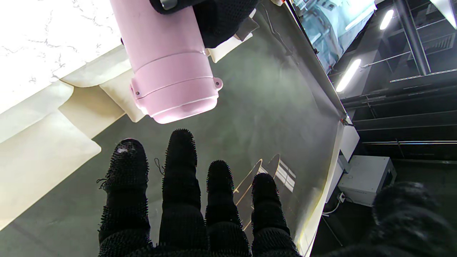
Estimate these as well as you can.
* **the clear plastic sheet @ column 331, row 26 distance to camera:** 2.112 meters
